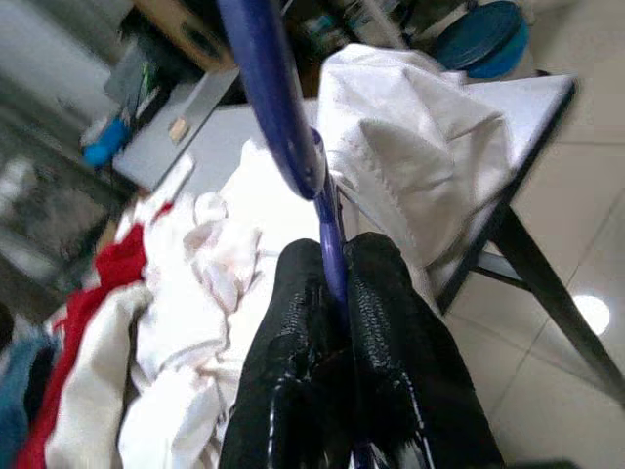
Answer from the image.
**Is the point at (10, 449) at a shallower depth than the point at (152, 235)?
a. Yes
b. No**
a. Yes

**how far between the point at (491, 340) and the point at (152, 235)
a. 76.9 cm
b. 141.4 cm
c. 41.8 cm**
a. 76.9 cm

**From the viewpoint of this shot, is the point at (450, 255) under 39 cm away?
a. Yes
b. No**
a. Yes

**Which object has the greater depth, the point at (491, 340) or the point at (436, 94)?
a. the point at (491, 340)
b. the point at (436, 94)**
a. the point at (491, 340)

